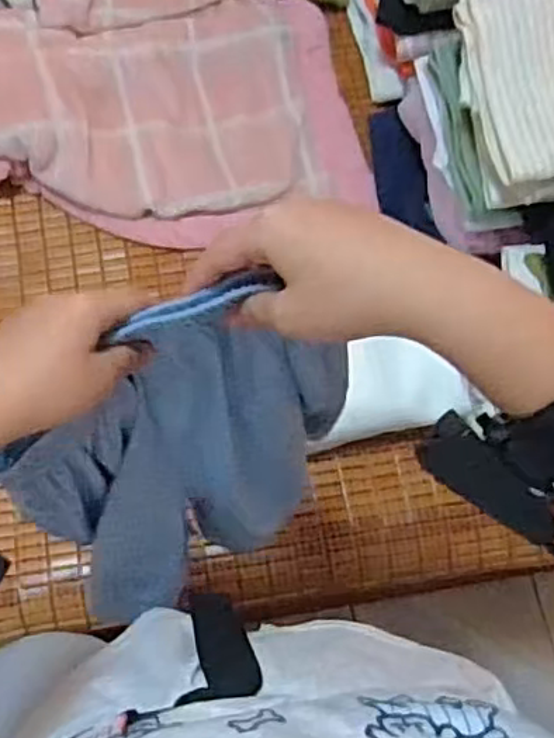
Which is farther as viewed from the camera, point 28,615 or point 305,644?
point 28,615

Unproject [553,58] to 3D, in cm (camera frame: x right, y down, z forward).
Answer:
(26.4, -30.0, 81.8)

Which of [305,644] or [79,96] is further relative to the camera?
[79,96]

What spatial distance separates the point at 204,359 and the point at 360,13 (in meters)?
0.806

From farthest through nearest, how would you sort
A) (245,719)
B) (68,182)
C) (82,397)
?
1. (68,182)
2. (82,397)
3. (245,719)

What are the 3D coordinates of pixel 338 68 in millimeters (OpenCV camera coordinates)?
(77, -394, 1080)

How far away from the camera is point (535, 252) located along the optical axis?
0.822 meters

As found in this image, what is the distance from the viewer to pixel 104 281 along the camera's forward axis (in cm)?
95.4

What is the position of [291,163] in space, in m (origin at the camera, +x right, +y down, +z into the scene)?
(0.015, -0.247, 0.986)

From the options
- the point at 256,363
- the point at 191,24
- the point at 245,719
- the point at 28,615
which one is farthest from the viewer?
the point at 191,24

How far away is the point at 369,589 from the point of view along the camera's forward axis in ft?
2.892

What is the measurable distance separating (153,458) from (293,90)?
2.165 feet

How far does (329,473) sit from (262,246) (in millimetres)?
538

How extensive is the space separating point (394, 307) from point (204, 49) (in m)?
0.779

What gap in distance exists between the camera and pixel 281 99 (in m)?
1.018

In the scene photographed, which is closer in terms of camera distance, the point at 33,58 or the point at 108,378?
the point at 108,378

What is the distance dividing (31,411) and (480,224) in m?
0.620

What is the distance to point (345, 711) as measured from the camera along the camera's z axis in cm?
36.0

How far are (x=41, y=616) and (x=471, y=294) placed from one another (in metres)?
0.635

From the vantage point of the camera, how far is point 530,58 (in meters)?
0.816

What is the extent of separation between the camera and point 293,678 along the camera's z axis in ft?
1.481

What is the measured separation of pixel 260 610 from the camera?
868 millimetres

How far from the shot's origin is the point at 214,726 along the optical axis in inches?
13.26
